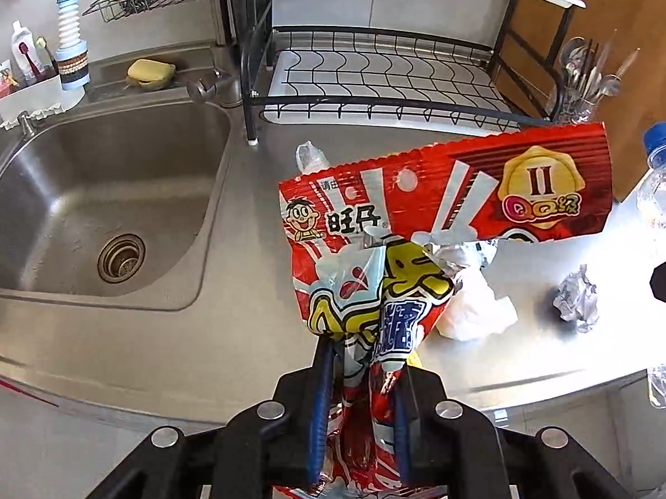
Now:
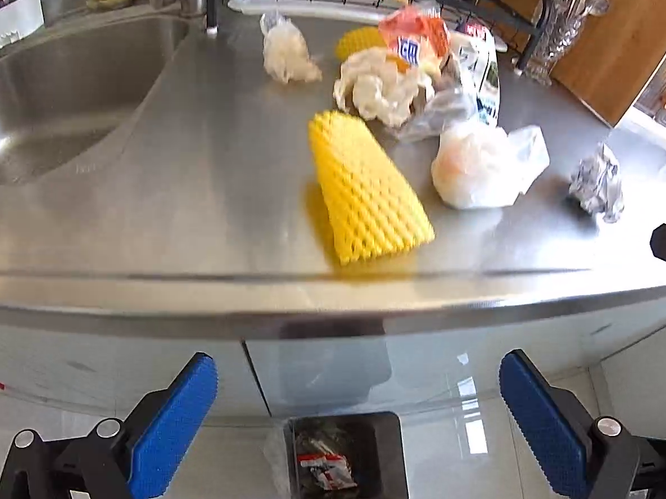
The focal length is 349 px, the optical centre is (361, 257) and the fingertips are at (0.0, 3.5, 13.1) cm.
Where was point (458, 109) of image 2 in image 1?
[460, 257]
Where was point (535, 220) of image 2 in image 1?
[520, 334]
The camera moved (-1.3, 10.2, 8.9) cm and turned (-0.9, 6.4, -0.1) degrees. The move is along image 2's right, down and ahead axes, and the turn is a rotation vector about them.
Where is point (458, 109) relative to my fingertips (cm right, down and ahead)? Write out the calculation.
In image 1: (460, 257)
Lens distortion: too large to triangulate
Depth ~ 21.7 cm
Right of the camera ~ 6.6 cm
Down from the camera ~ -10.1 cm
From the fingertips = (right, down, depth) - fingertips = (6.6, -10.1, 21.7) - (0.0, 3.5, 13.1) = (6.6, -13.6, 8.6) cm
Between the fingers? no
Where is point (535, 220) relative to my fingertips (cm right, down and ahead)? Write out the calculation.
In image 1: (520, 334)
Lens distortion: too large to triangulate
Depth ~ 23.6 cm
Right of the camera ~ 13.0 cm
Down from the camera ~ -2.7 cm
From the fingertips = (right, down, depth) - fingertips = (13.0, -2.7, 23.6) - (0.0, 3.5, 13.1) = (13.0, -6.2, 10.5) cm
Between the fingers? no
